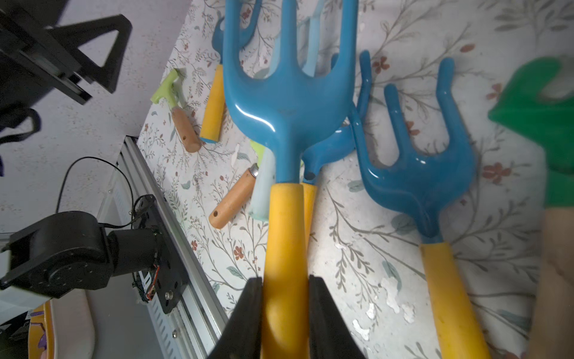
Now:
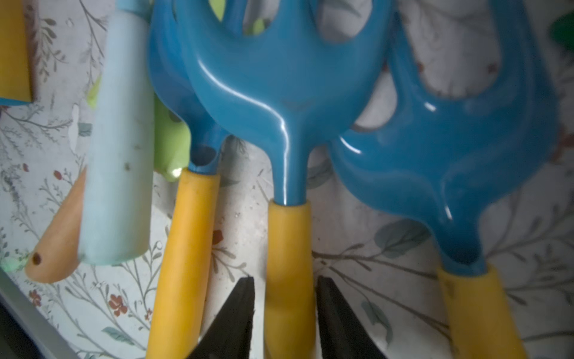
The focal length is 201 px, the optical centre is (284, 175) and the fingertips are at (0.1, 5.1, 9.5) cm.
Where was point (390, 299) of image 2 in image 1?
[400, 261]
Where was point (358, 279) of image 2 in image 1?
[381, 247]
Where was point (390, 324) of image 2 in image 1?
[400, 278]
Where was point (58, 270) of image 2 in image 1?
[221, 222]
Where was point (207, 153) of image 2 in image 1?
[311, 175]
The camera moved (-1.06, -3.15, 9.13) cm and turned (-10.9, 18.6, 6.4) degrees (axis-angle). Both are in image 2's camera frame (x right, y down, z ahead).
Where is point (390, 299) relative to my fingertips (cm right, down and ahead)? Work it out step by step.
Same point in image 1: (400, 261)
Lens distortion: small
Without the rotation = (400, 261) rotated by (10.9, -18.6, -6.4) degrees = (326, 204)
Shift in y = 204 - 299 = -95 px
Pixels from centre = 204 - 175 = 29 px
Depth = (focal length * move down - pixels from centre * move ahead) / shift = (201 * (-3.15) - 29 * 9.13) / (-95) = (-633.15 - 264.77) / (-95) = -897.92 / (-95) = 9.5 cm
Right of the camera: about 5.0 cm
Down from the camera: about 5.4 cm
From the fingertips = (right, down, depth) - fingertips = (5.0, 5.4, 9.5) - (0.1, 5.1, 9.5) = (4.9, 0.3, 0.0) cm
If I closed now, would that point be between the fingertips? maybe
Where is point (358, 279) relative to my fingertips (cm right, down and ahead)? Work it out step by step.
Same point in image 1: (381, 247)
Lens distortion: small
Without the rotation = (381, 247) rotated by (10.9, -18.6, -6.4) degrees = (311, 195)
Shift in y = 195 - 279 = -84 px
Pixels from centre = 195 - 175 = 20 px
Depth = (focal length * move down - pixels from centre * move ahead) / shift = (201 * (-3.15) - 20 * 9.13) / (-84) = (-633.15 - 182.6) / (-84) = -815.75 / (-84) = 9.7 cm
Right of the camera: about 3.6 cm
Down from the camera: about 4.7 cm
From the fingertips = (right, down, depth) - fingertips = (3.6, 4.7, 9.7) - (0.1, 5.1, 9.5) = (3.5, -0.4, 0.2) cm
If I closed now, would that point be between the fingertips? maybe
